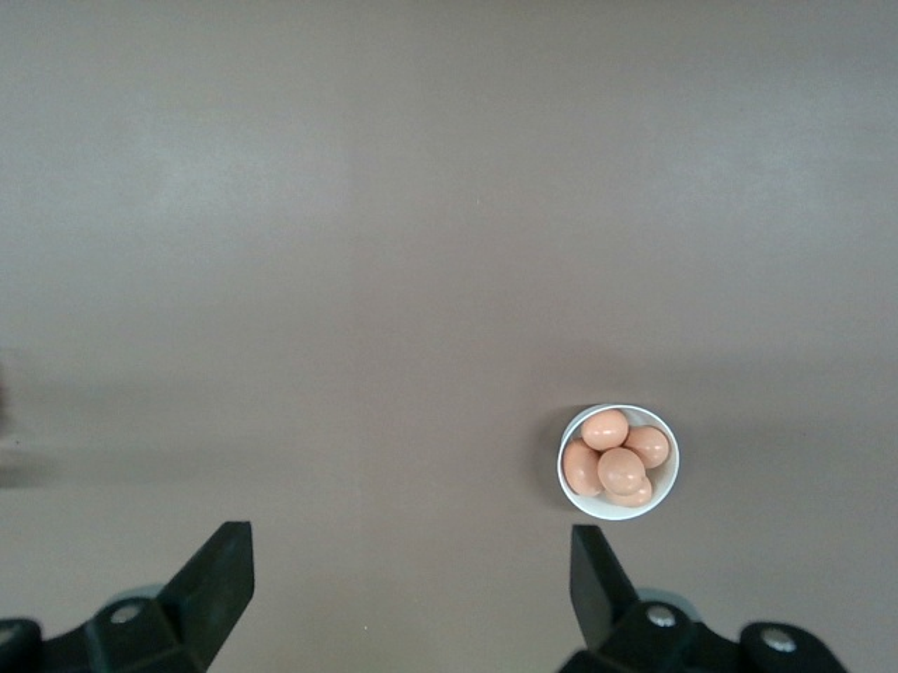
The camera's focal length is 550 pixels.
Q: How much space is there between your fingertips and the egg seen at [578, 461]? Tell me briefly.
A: I'd put it at 390 millimetres.
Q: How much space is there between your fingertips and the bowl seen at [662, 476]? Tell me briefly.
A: I'd put it at 432 millimetres.
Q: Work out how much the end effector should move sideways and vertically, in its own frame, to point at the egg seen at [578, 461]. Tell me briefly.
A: Shift 137 millimetres right and 101 millimetres down.
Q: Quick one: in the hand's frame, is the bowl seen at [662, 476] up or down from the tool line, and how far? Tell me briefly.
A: The gripper should go 117 millimetres down.
